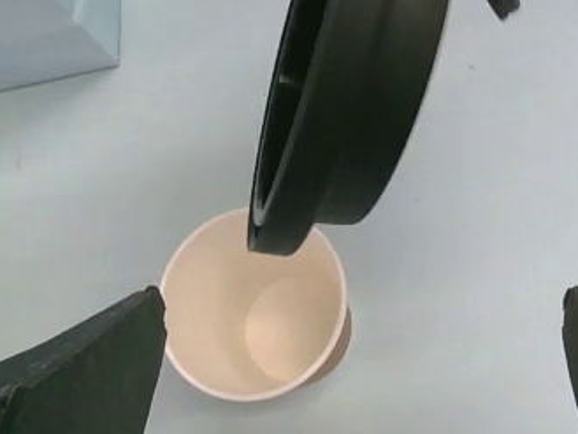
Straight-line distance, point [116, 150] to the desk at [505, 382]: 28 centimetres.
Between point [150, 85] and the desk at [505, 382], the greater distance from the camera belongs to point [150, 85].
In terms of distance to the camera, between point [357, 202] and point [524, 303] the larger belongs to point [524, 303].
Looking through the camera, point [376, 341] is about 38 centimetres away.
